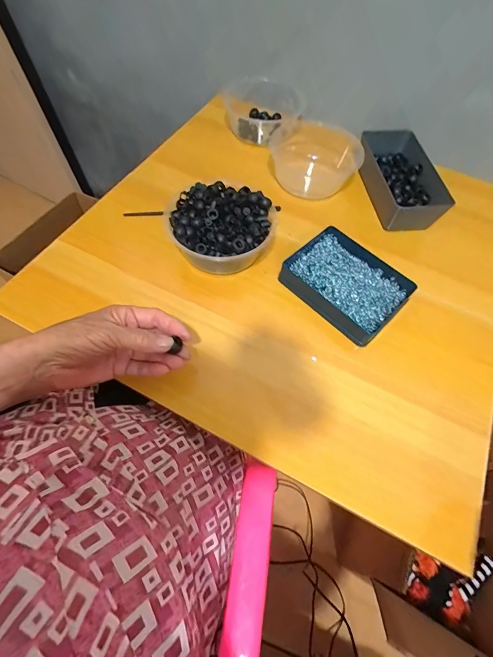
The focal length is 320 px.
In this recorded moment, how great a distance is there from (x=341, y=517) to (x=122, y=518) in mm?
616

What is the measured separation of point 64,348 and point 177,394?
0.433 ft

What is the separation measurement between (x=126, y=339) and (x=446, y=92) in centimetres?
66.0

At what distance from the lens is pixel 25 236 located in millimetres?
782

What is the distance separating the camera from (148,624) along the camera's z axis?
19.2 centimetres

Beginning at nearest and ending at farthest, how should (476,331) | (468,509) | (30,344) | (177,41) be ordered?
(30,344)
(468,509)
(476,331)
(177,41)

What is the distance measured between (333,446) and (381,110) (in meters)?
0.560

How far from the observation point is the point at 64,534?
0.201 m

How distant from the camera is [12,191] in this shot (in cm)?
108.3

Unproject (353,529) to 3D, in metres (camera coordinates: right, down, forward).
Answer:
(0.227, 0.426, 0.674)

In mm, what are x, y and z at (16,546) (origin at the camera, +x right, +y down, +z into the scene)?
(-126, 120, 174)

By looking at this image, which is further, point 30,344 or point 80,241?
point 80,241

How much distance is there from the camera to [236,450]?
1.342 ft

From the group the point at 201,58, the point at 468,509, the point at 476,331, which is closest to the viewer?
the point at 468,509

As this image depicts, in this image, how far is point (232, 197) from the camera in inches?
16.72

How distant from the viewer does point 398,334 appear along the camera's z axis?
1.311 ft

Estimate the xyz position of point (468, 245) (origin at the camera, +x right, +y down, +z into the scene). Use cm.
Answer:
(34.3, -12.9, 49.2)

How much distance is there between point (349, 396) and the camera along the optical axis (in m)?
0.364

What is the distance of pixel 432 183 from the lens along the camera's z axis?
501mm

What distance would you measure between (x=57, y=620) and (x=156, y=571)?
0.071 metres

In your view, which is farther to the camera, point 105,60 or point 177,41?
point 177,41

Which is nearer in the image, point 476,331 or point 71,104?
point 476,331

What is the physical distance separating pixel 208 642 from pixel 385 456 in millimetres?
233
